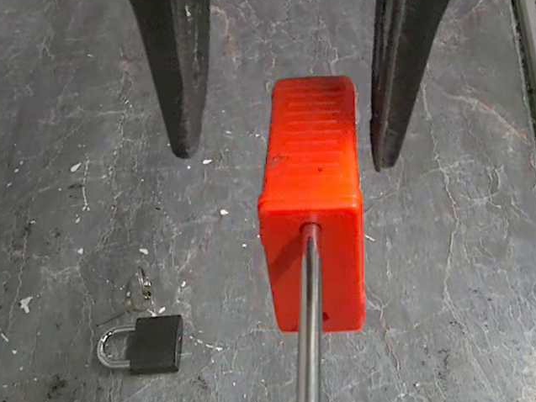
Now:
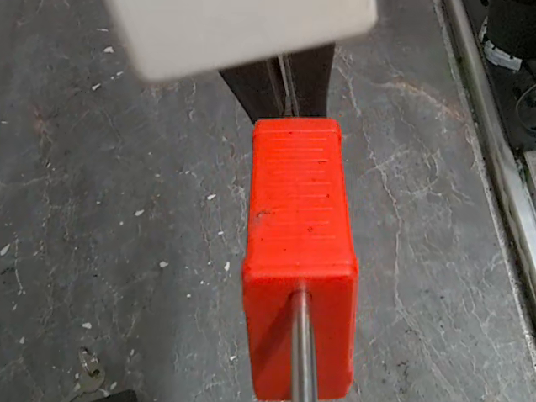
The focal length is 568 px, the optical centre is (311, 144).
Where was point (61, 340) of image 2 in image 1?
[118, 259]
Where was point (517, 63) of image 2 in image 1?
out of view
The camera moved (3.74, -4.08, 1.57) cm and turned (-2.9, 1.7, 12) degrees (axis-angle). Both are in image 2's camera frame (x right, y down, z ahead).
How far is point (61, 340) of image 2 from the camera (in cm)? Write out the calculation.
Match in image 1: (118, 259)
Lens distortion: small, but non-square pixels can throw off triangulation
Depth ≈ 38.2 cm
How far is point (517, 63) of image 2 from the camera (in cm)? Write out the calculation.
Match in image 1: out of view, so can't triangulate
Depth ≈ 44.8 cm
